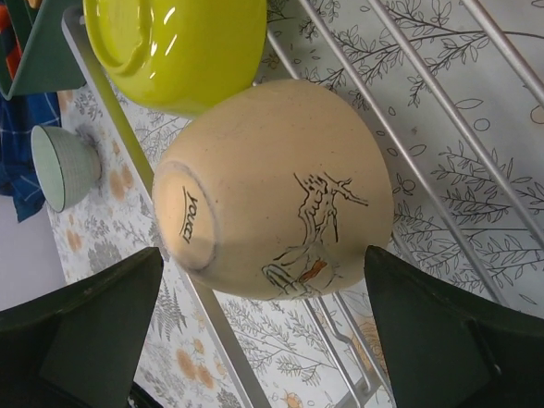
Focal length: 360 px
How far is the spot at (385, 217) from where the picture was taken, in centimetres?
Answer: 15
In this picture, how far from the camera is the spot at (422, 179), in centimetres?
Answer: 15
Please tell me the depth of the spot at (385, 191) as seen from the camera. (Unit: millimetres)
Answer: 147
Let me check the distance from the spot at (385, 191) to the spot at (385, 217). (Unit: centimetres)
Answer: 1
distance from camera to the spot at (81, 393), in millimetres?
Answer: 83
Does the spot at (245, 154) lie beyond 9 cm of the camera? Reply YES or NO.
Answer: YES
